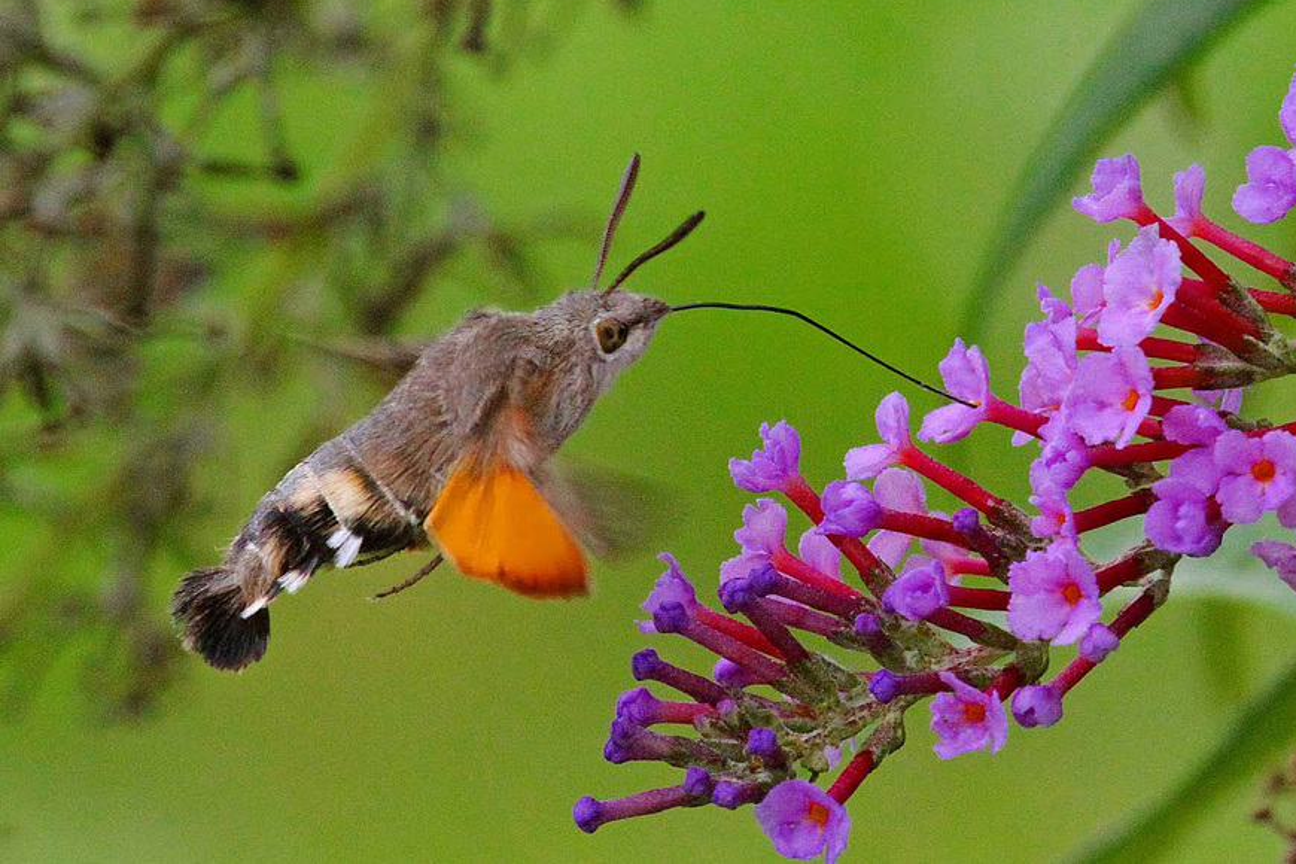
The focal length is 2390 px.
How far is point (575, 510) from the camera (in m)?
0.165
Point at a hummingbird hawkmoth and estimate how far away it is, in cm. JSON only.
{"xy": [443, 462], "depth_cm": 18.2}
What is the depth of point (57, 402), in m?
0.202
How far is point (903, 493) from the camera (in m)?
0.151
